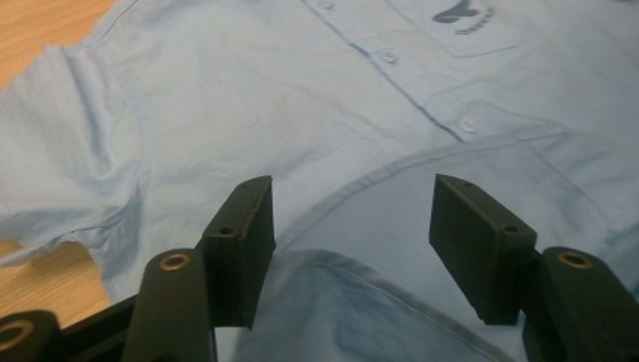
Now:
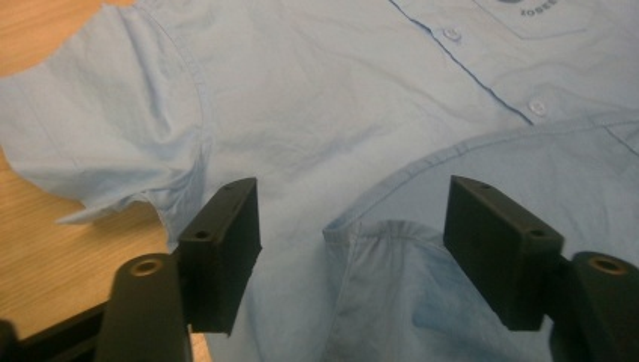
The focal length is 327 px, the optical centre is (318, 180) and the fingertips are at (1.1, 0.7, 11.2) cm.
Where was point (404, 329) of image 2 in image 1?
[329, 353]
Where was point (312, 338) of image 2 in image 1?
out of view
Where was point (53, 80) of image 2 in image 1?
out of view
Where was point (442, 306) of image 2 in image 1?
[358, 328]
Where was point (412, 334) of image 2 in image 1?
[335, 354]
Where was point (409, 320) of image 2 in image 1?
[331, 341]
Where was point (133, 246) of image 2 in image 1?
[71, 283]
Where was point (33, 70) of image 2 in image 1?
out of view
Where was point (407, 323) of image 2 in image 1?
[329, 344]
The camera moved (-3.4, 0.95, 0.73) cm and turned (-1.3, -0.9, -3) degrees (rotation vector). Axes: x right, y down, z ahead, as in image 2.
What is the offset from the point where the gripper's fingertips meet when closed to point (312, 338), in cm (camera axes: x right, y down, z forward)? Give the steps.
Match in image 1: out of view, so can't triangulate
Depth by eye ≈ 13.8 cm
Right of the camera = (x - centre x) × depth / focal length = (312 - 318) × 13.8 / 327 = -0.3 cm
Down from the camera = (y - centre y) × depth / focal length = (338 - 180) × 13.8 / 327 = 6.7 cm
Offset = (right, down, depth) - fingertips = (-0.3, 6.7, 13.8) - (1.1, 0.7, 11.2) = (-1.4, 6.0, 2.6) cm
Would the fingertips close on that exact spot? no
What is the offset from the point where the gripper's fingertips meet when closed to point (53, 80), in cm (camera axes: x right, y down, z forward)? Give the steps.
Match in image 1: out of view, so can't triangulate
Depth by eye ≈ 19.9 cm
Right of the camera ≈ -16.3 cm
Down from the camera ≈ -6.1 cm
Offset = (right, down, depth) - fingertips = (-16.3, -6.1, 19.9) - (1.1, 0.7, 11.2) = (-17.4, -6.8, 8.7) cm
Would the fingertips close on that exact spot? no
